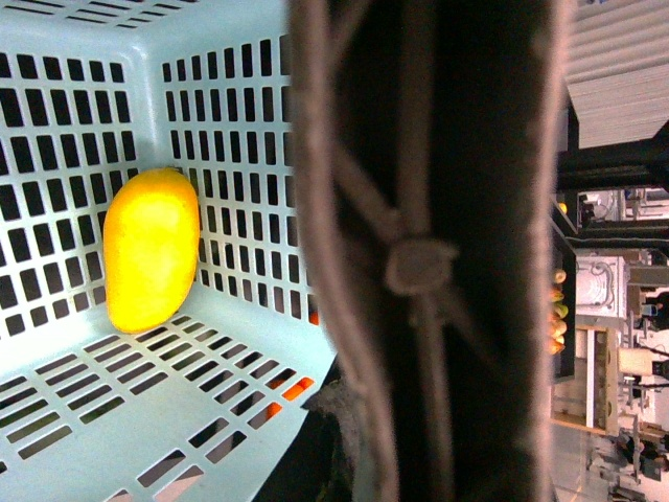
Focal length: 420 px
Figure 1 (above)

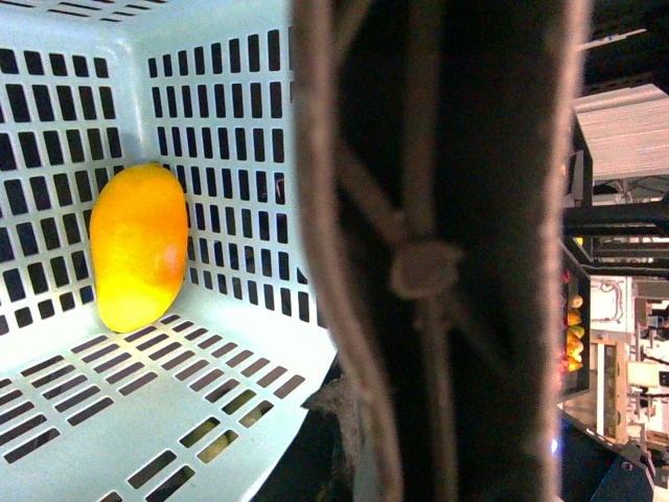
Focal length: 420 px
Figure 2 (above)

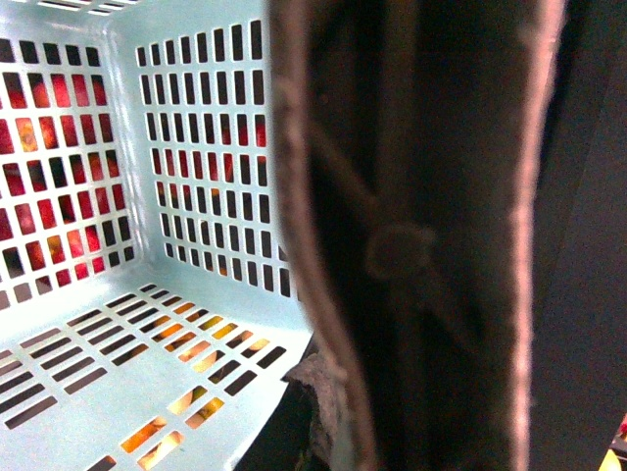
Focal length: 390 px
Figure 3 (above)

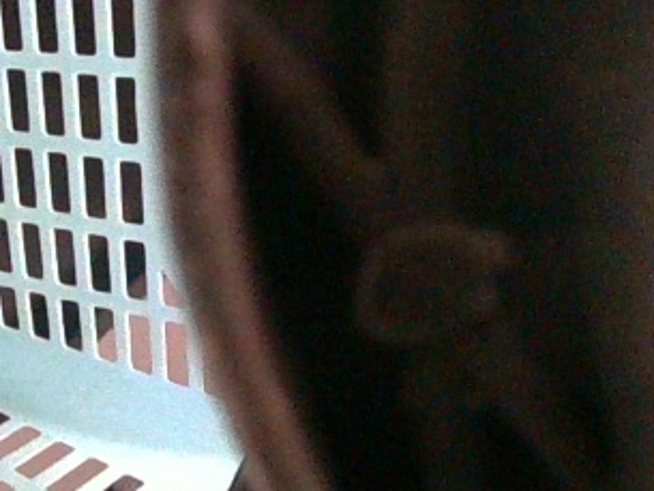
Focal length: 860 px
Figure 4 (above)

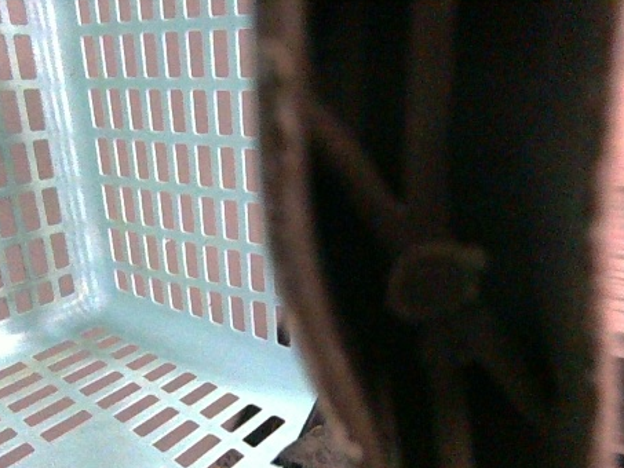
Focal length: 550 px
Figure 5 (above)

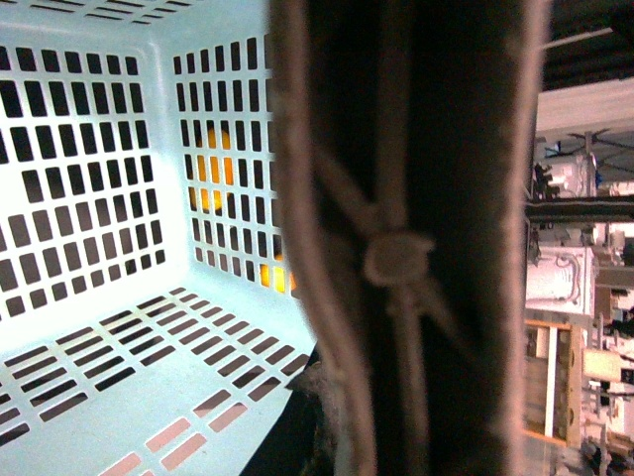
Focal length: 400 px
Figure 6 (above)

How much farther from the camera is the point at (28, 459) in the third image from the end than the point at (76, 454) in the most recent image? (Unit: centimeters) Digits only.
6.5
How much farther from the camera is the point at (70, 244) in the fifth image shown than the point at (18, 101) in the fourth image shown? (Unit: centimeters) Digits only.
5.5
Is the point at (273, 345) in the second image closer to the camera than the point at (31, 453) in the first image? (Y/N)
N
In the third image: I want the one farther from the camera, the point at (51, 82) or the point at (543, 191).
point at (51, 82)
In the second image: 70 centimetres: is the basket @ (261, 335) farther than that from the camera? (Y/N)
N
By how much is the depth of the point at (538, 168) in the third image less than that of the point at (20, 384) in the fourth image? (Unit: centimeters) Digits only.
21.0
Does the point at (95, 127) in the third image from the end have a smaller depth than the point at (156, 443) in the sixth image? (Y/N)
N
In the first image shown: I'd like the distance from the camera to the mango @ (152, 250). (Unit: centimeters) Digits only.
28.3
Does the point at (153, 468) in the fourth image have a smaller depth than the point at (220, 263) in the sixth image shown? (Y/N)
Y
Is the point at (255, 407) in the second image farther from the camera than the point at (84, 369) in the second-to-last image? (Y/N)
N
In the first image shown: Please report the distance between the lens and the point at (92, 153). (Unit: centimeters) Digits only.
28.1
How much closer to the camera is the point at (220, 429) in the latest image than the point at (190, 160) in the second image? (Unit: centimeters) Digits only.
6.4
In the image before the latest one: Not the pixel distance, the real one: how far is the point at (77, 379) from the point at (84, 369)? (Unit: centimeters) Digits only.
0.8
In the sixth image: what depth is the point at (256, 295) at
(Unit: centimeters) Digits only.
31.6
